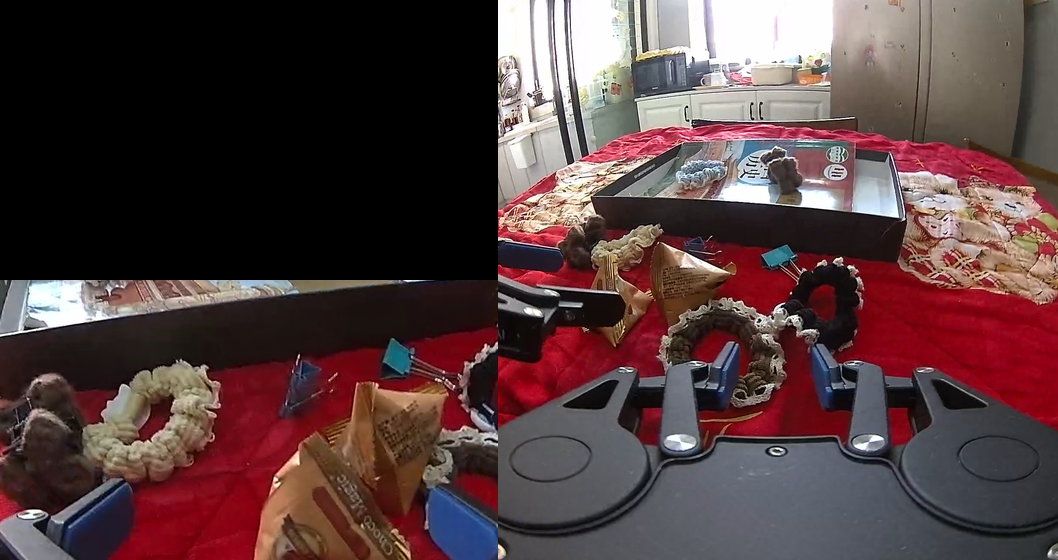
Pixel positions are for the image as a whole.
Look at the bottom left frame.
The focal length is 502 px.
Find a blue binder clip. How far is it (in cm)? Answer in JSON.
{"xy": [302, 385], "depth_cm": 23.7}
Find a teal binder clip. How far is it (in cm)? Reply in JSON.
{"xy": [399, 358], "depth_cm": 27.6}
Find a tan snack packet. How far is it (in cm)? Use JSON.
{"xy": [332, 523], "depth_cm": 15.7}
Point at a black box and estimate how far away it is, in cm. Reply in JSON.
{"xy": [238, 342], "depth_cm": 25.9}
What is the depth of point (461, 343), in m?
0.305
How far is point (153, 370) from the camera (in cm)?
23.5
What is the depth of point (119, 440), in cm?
20.8
